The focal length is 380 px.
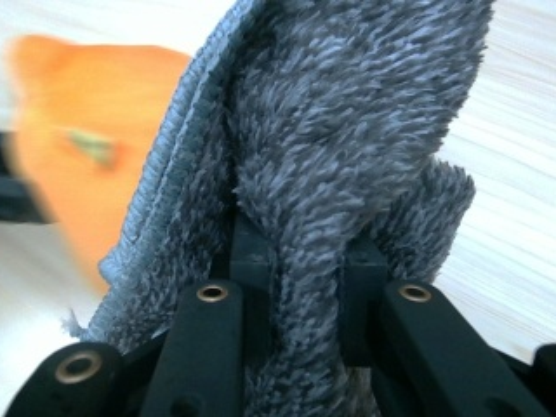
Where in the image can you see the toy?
[101,157]

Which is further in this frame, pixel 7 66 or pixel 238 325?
pixel 7 66

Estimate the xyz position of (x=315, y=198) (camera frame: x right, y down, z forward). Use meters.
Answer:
(0.007, -0.002, 0.076)

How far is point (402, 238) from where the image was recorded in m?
0.09

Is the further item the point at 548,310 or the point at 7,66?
the point at 7,66

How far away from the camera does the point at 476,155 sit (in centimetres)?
23.5

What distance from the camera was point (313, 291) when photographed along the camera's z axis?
7.7 centimetres

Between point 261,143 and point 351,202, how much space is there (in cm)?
2.2

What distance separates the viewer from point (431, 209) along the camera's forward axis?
8.9 cm

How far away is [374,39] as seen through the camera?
0.07 metres

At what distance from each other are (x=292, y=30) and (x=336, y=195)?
0.04 metres

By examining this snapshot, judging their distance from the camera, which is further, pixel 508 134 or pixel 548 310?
pixel 508 134

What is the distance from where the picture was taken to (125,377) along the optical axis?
59mm

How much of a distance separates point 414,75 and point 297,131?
0.96 inches

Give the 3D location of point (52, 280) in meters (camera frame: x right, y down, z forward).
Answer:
(-0.136, 0.044, 0.221)

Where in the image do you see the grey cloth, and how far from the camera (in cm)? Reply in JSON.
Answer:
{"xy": [336, 148], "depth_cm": 7.6}

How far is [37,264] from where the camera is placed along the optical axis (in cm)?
22.5

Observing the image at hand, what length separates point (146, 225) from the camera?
3.26 inches

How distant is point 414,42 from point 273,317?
0.199ft
